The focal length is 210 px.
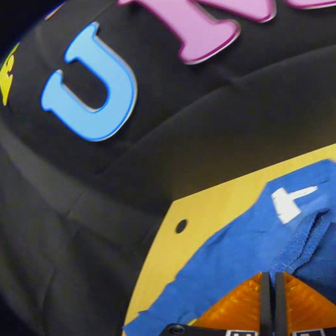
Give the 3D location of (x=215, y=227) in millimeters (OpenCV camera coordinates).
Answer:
(103, 158, 452)

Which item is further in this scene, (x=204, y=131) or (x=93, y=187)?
(x=93, y=187)

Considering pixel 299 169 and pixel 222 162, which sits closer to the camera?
pixel 299 169

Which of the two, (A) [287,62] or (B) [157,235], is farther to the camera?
(B) [157,235]

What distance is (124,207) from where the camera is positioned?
34.41 inches

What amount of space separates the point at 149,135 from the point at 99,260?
731mm

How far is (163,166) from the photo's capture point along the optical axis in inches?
23.42

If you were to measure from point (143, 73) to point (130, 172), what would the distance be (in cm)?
36.1

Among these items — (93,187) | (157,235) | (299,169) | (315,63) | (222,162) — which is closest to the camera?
(315,63)

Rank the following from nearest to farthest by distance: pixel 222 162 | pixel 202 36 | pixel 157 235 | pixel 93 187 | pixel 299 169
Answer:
pixel 202 36 → pixel 299 169 → pixel 222 162 → pixel 157 235 → pixel 93 187

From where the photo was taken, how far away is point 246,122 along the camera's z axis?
39.1cm

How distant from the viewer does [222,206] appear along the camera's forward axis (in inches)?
19.36

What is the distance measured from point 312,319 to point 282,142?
0.421 m

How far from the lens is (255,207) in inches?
14.87

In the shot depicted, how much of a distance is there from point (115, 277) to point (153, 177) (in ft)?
2.133

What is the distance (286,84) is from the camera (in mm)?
295

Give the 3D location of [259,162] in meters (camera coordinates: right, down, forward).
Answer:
(0.218, -0.018, 0.463)

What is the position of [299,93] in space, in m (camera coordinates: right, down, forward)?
(0.216, -0.163, 0.294)

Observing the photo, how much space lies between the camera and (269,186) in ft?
1.279

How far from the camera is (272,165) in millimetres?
453

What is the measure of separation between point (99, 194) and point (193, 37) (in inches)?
28.62

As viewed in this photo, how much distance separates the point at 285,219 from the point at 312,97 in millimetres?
260

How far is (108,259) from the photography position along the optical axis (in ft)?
2.874
